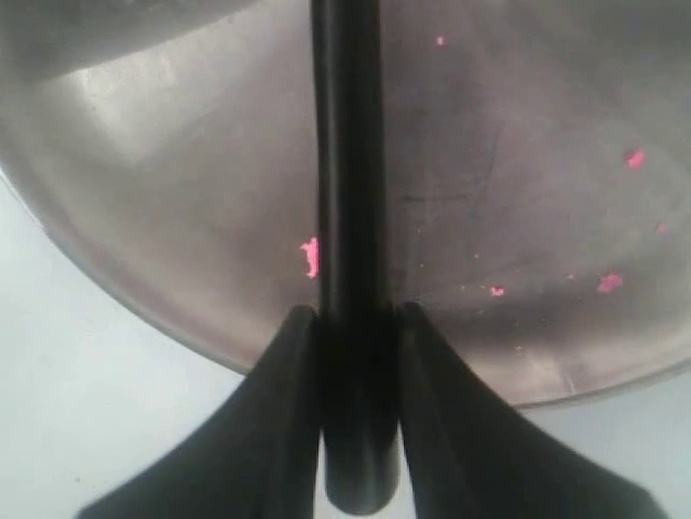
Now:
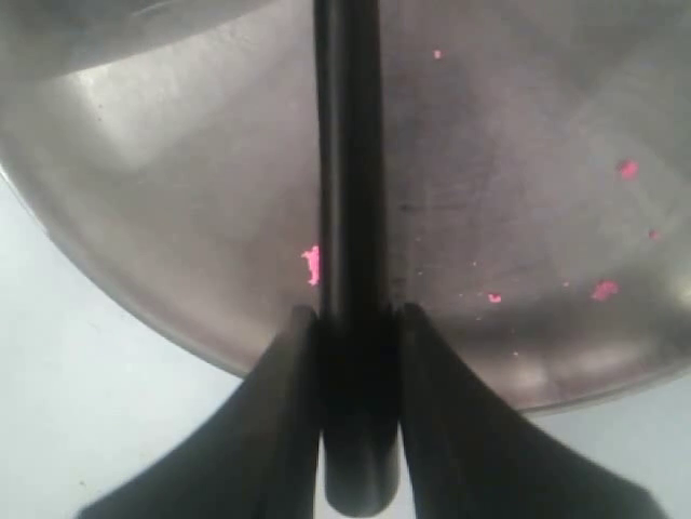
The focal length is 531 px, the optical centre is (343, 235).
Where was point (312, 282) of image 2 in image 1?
[311, 275]
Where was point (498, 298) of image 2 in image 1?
[501, 291]
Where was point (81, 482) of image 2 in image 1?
[79, 482]
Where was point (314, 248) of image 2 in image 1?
[313, 240]
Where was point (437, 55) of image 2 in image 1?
[440, 42]
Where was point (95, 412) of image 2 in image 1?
[93, 410]
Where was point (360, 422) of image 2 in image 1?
[361, 416]
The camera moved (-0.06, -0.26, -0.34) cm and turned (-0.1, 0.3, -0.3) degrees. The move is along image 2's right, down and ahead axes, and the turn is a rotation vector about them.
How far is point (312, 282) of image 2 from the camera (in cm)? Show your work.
In image 1: (311, 275)
Lens distortion: small
Corrected for the turn = (311, 275) rotated by (0.1, -0.3, 0.3) degrees = (308, 274)
Disparity in y = 274 - 282 = -8 px, too small to triangulate
Depth ≈ 15.5 cm
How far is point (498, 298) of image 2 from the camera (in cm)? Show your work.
In image 1: (501, 291)
Lens distortion: small
Corrected for the turn = (501, 291) rotated by (0.1, -0.3, 0.3) degrees = (498, 291)
Disparity in y = 291 - 298 = -7 px, too small to triangulate
Depth ≈ 14.8 cm
